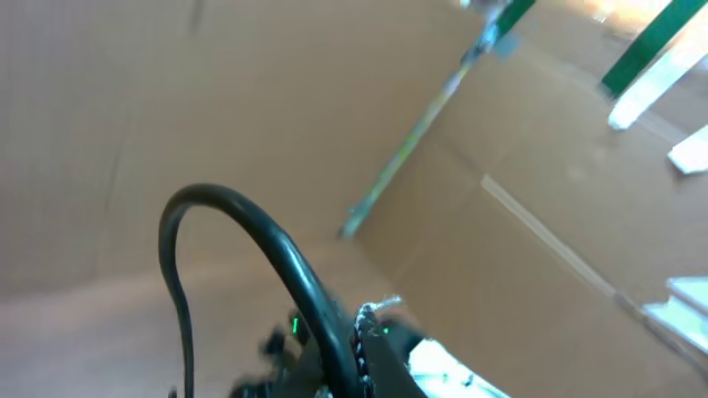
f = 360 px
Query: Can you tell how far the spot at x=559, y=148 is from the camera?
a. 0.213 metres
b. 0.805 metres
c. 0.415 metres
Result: b
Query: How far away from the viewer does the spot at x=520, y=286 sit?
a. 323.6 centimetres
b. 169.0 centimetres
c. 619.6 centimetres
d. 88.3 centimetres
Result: d
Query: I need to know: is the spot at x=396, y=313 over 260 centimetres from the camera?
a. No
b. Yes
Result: a
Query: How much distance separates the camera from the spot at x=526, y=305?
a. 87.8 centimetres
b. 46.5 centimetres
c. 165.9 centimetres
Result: a
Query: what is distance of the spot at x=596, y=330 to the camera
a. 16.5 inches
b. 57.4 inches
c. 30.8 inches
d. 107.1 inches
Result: c
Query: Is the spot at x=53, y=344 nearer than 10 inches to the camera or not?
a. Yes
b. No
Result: b
